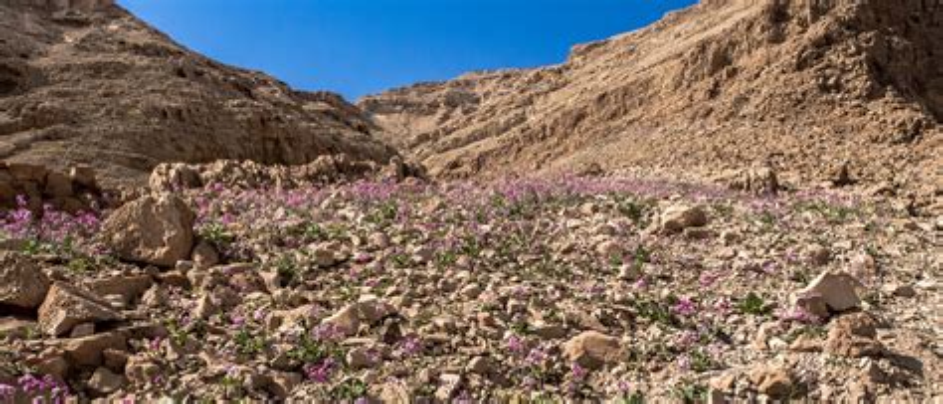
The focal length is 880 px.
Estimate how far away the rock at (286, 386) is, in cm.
625.6
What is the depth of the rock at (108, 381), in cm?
613.7
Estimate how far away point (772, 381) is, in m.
6.37
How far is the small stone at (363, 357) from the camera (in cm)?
655.1
